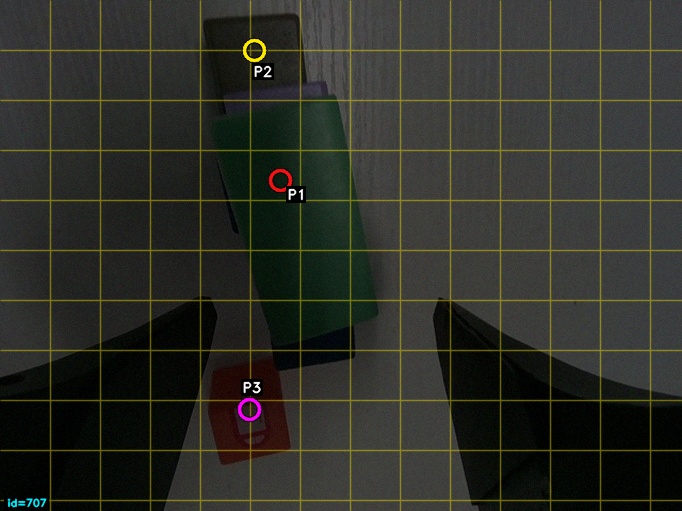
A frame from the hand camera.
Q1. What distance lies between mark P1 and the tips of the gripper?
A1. Mark P1 sits 6.5 centimeters from the gripper's fingertips.

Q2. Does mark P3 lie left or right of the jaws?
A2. From the hand's current position, mark P3 is to the left.

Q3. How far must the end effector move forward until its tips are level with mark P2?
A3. Only counting the approach direction, mark P2 is forward of the fingertip plane by 4.8 centimeters.

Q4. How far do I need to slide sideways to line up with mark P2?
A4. The side offset from the fingertips to mark P2 works out to 2.1 centimeters left.

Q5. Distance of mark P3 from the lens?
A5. Mark P3 has a depth from the camera of 16.8 centimeters.

